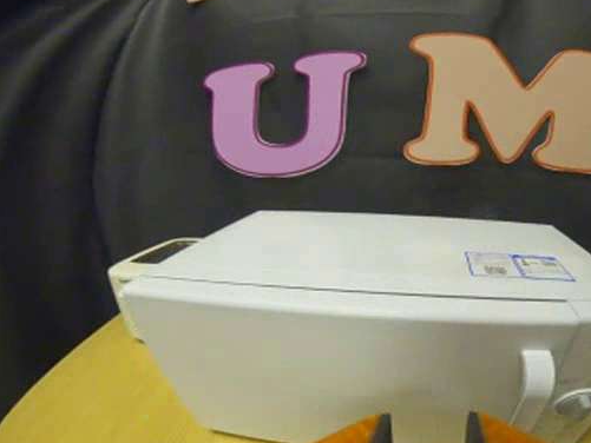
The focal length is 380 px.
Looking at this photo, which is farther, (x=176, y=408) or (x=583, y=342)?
(x=176, y=408)

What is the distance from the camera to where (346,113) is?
1.970 feet

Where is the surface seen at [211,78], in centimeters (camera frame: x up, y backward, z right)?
(31.4, -68.3, -18.5)

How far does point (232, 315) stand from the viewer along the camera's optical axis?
0.839ft

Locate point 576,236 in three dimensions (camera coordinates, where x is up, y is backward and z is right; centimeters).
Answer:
(-1.4, -51.7, 47.7)

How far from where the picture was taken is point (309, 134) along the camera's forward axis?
63.5cm

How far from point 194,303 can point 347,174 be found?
0.431 metres

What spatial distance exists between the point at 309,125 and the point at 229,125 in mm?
163

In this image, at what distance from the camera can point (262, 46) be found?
63.3 cm

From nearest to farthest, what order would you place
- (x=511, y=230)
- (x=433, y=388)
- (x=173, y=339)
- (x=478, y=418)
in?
(x=478, y=418)
(x=433, y=388)
(x=173, y=339)
(x=511, y=230)

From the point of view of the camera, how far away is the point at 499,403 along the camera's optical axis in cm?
22.7

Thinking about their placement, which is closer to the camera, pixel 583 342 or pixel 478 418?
pixel 478 418

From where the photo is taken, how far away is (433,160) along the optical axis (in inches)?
22.46

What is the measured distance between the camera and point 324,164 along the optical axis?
0.641 m

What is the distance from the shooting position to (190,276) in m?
0.299

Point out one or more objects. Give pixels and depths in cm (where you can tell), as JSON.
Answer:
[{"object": "white microwave", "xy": [386, 344], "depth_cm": 23.1}, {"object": "round wooden table", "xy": [79, 438]}]

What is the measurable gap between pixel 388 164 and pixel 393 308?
16.57 inches

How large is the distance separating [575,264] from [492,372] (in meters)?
0.149
